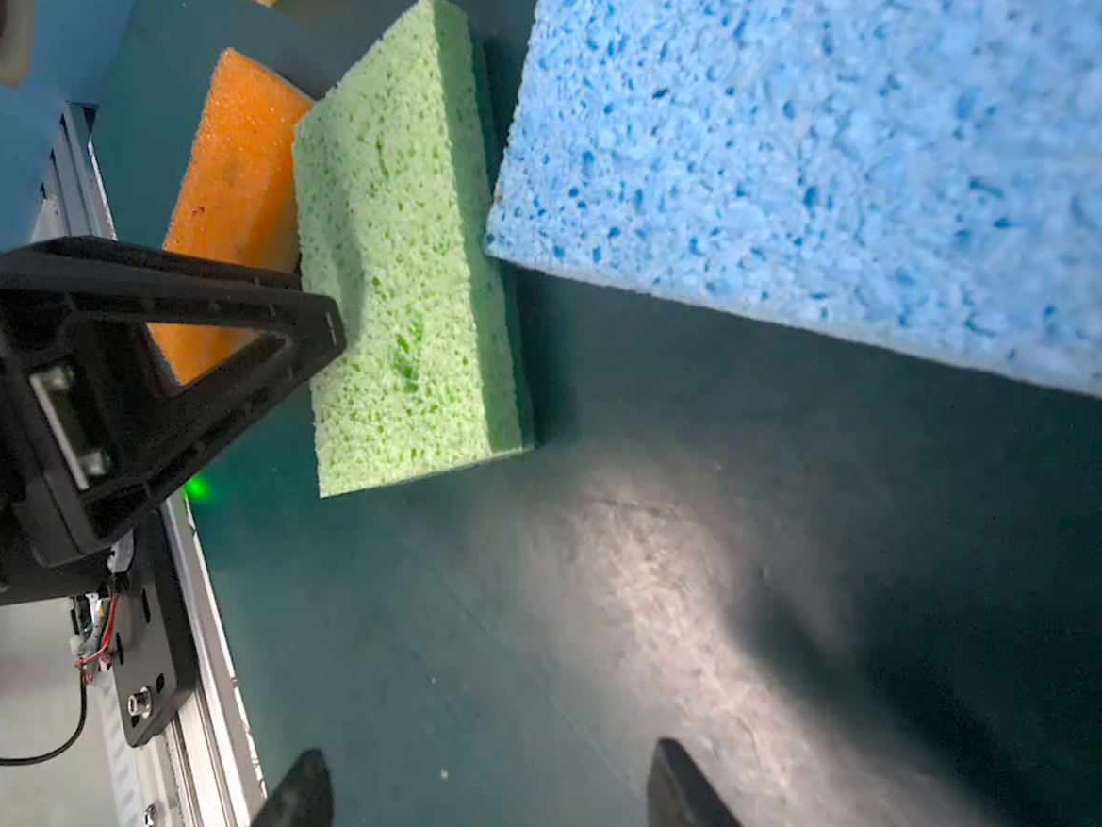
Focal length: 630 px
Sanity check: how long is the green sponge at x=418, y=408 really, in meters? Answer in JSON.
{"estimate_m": 0.117}
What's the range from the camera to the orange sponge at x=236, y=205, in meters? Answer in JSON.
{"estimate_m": 0.235}
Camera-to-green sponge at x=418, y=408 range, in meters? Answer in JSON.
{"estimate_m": 0.166}
